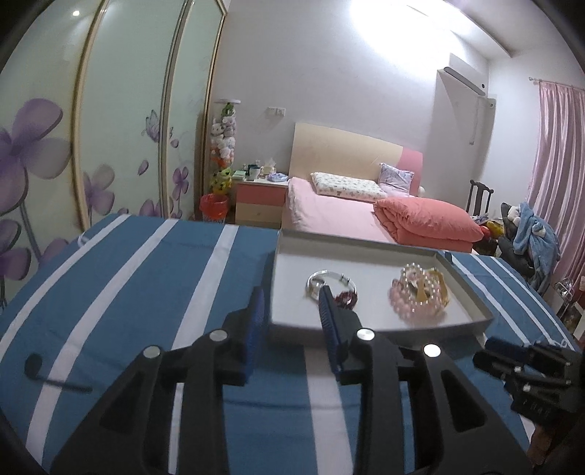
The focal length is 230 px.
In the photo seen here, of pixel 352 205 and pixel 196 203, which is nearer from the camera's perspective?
pixel 352 205

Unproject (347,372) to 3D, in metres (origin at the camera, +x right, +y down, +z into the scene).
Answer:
(0.018, 0.044, 0.062)

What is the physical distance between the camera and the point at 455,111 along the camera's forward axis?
1.92m

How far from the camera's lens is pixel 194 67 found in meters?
1.28

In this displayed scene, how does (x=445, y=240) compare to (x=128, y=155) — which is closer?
(x=128, y=155)

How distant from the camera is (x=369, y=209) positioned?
5.559 feet

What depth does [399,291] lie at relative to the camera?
295 mm

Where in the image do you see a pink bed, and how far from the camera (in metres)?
(347, 216), 1.477 metres

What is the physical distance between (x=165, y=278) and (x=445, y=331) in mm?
363

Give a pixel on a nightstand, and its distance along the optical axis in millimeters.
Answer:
(259, 201), 1963 millimeters

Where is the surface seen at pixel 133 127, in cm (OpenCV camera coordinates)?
(-81.9, -57.4, 84.3)

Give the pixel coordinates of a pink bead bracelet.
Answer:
[404, 298]

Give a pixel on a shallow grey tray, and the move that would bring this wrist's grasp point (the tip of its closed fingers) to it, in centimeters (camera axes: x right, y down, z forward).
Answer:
(358, 243), offset (11.8, -2.5, 25.4)

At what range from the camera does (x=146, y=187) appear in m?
1.12

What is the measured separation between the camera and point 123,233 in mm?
341

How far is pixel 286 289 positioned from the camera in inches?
11.34

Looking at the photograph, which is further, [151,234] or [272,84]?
[272,84]

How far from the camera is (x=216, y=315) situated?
0.23 meters

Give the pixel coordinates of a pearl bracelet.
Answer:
(420, 274)

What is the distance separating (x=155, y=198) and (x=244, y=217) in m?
0.90

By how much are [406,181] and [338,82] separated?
124.5 centimetres

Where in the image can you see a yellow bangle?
(441, 288)

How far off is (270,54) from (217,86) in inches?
24.29
